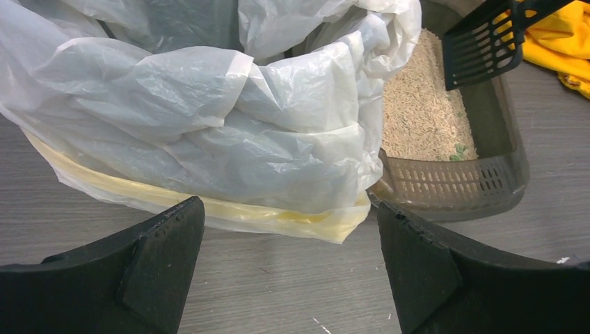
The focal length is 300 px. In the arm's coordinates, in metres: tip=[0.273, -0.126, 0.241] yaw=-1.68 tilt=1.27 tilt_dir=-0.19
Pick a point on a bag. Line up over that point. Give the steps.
Bag: pixel (163, 117)
Spot straight below the gripper: (275, 221)
Gap right in the image ≈ -0.060 m
Gap up in the image ≈ 0.029 m
Image right, in the arm's axes = (cos(yaw), sin(yaw)) = (cos(-1.68), sin(-1.68)) = (-0.109, -0.994)
Image up, in the arm's axes = (-sin(yaw), cos(yaw)) = (0.994, -0.109)
Move = gap right × image right + gap up × image up = -0.060 × (-0.109, -0.994) + 0.029 × (0.994, -0.109) = (0.035, 0.056) m
Target = tip + move = (0.273, -0.126) + (0.035, 0.056) = (0.308, -0.070) m
Length of the move = √(0.035² + 0.056²) = 0.066 m
Already lined up (within 0.02 m)? 0.066 ≥ 0.02, so no
